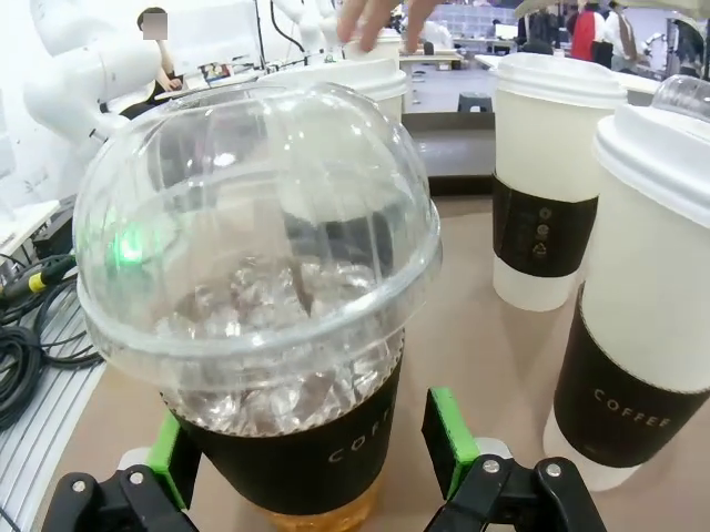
[request] Which is farther away in this picture, point [509, 147] or point [82, 497]?
[reply] point [509, 147]
[request] Which is farther away in this picture, point [241, 142] or point [527, 446]?
[reply] point [527, 446]
[request] Which is farther away in this picture, point [549, 482] or point [526, 266]?
[reply] point [526, 266]
[request] For this image, determine the depth of point [398, 510].
[reply] 6.6 inches
[request] Point [509, 147] to point [549, 482], how far?
[reply] 7.6 inches
